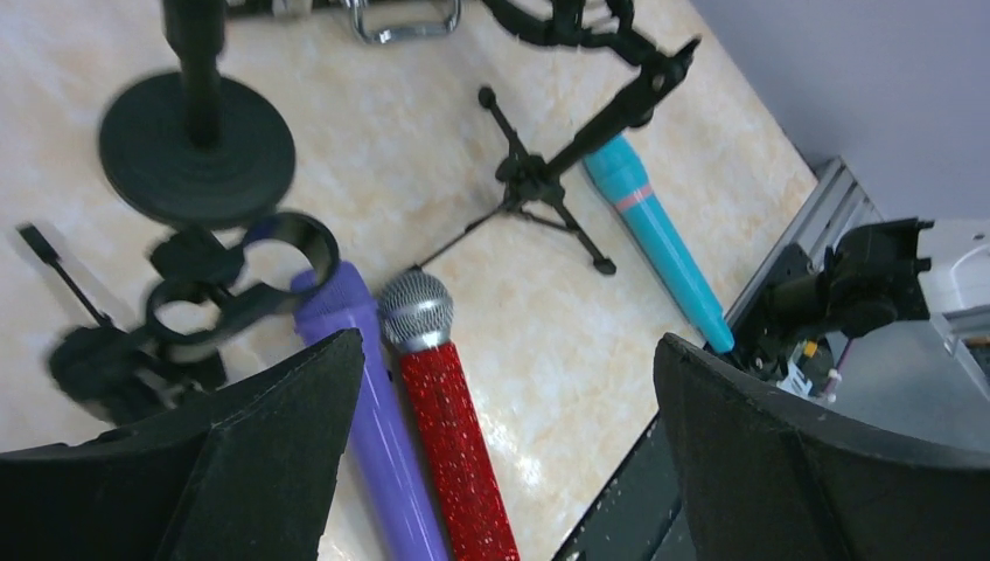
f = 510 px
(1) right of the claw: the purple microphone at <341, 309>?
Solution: no
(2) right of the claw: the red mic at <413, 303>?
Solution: no
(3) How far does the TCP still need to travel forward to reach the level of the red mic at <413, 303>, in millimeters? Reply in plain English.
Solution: The remaining forward travel before the fingers are even with the red mic at <413, 303> is 112 mm.
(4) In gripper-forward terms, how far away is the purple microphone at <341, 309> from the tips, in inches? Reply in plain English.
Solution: Ignoring sideways offset, the purple microphone at <341, 309> is ahead of the fingertips along the gripper's axis by 3.4 in.
